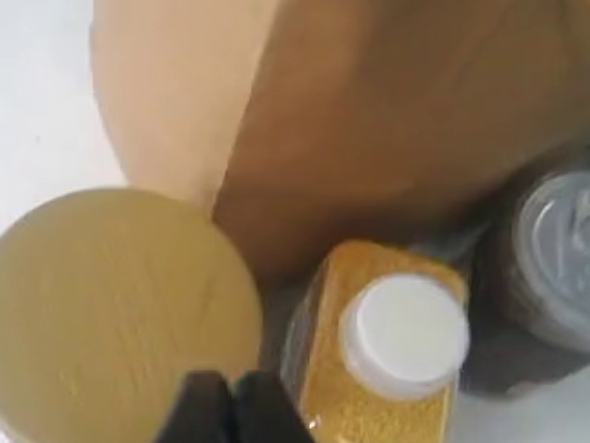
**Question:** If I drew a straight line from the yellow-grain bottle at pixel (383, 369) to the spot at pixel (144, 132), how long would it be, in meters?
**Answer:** 0.163

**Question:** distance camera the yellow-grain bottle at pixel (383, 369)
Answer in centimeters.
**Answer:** 29.2

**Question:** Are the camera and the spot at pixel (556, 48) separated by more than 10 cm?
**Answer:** yep

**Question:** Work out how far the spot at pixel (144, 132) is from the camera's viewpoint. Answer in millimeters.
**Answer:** 392

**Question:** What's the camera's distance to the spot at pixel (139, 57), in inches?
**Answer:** 14.1

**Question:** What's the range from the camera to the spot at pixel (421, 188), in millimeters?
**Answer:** 382

